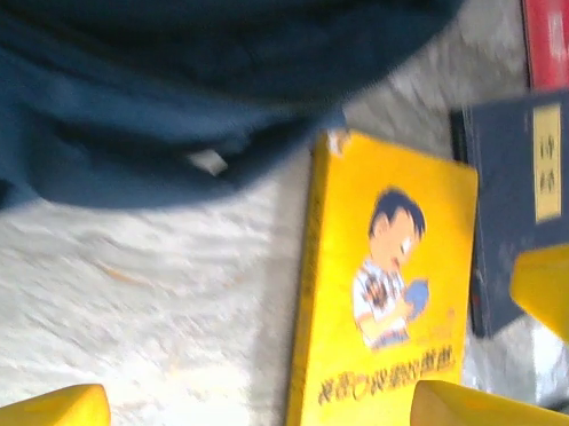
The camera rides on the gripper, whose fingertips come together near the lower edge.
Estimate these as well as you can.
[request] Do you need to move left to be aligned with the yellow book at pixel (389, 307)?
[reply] no
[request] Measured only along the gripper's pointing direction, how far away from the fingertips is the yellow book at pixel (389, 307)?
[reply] approx. 17.3 cm
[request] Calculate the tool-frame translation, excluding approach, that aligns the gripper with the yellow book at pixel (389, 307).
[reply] right 8.5 cm / down 9.2 cm
